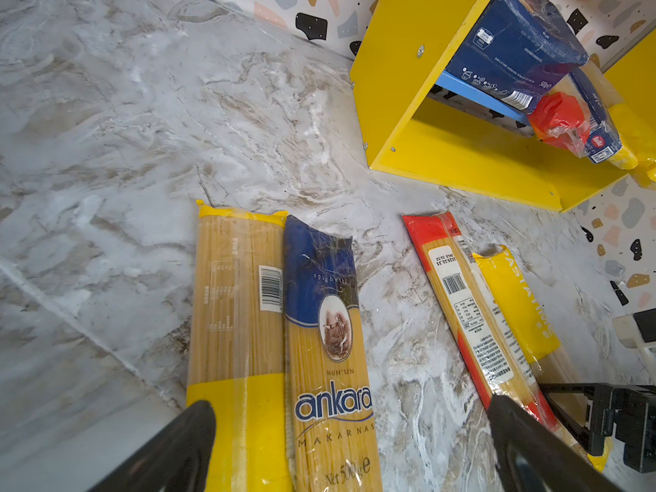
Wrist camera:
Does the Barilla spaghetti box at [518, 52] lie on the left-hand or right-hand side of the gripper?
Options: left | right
right
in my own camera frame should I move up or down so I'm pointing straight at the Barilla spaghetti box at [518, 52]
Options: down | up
up
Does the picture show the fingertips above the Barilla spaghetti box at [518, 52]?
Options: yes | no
no
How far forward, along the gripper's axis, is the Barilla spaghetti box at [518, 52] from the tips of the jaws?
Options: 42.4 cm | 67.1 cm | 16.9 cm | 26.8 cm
26.8 cm
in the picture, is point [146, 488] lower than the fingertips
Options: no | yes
yes
